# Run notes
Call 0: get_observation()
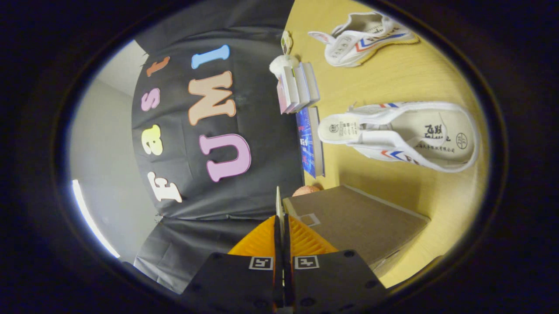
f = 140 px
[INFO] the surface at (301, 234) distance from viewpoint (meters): 0.103
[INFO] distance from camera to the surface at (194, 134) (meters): 0.789
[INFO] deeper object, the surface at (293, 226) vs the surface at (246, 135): surface at (246, 135)
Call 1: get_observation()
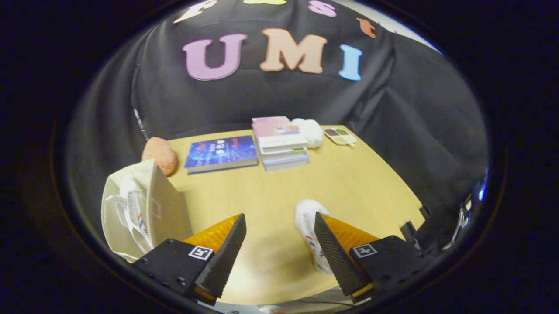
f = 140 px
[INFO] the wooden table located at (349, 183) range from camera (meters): 0.453
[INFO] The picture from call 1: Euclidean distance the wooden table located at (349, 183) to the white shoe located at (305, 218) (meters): 0.243
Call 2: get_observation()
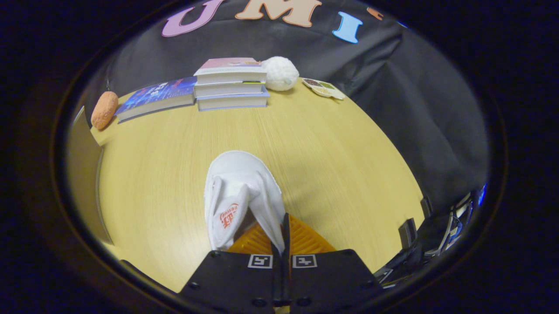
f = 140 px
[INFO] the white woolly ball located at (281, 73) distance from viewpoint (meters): 0.315
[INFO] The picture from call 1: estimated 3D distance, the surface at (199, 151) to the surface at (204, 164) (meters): 0.090
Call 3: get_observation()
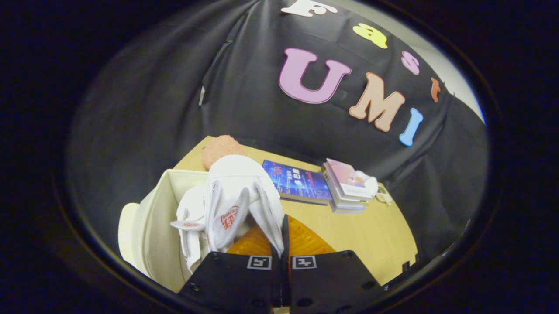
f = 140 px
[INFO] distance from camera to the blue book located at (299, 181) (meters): 0.512
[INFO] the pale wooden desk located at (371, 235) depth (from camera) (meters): 0.401
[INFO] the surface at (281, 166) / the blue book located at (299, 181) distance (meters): 0.095
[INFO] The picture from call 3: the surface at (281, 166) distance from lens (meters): 0.553
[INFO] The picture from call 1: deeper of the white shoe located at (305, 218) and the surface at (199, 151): surface at (199, 151)
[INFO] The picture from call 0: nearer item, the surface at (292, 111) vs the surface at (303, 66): surface at (303, 66)
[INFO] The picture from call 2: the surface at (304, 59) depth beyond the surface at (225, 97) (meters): 0.263
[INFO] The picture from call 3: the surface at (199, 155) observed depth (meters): 0.507
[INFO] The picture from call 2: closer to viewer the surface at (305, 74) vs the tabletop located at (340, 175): tabletop located at (340, 175)
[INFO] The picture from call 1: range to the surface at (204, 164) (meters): 0.429
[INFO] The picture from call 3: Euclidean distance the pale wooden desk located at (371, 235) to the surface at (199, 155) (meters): 0.768
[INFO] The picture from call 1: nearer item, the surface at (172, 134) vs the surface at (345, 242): surface at (345, 242)
